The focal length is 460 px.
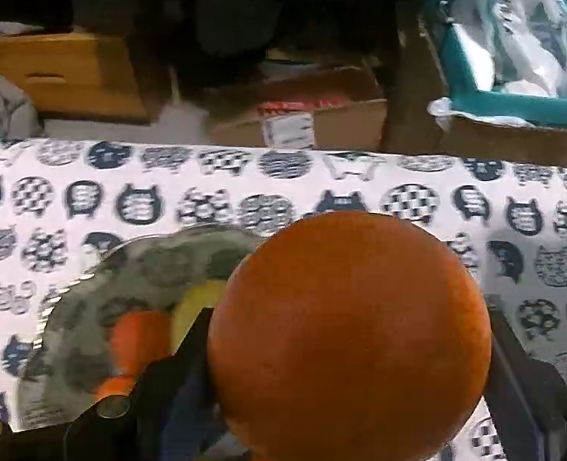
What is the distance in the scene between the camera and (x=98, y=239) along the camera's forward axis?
33.3 centimetres

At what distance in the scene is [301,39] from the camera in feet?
2.543

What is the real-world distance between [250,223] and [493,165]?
0.656 ft

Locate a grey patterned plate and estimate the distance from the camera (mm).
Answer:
[81, 313], 309 mm

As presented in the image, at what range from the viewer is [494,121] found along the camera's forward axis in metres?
0.456

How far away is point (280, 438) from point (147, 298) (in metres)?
0.257

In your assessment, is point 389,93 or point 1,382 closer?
point 1,382

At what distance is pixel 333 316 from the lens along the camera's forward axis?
83 millimetres

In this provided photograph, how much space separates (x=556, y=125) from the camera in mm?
462

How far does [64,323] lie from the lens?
29.8 centimetres

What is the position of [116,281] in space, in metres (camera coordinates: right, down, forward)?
(-0.122, 0.038, 0.322)

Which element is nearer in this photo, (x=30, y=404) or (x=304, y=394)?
(x=304, y=394)

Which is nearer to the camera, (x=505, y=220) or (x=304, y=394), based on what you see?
(x=304, y=394)

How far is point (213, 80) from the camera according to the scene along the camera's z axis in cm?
75.2

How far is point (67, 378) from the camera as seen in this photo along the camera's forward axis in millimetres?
292

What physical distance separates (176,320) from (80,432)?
0.661 ft

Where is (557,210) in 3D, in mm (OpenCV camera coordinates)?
(226, -13, 335)

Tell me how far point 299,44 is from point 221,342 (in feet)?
2.519
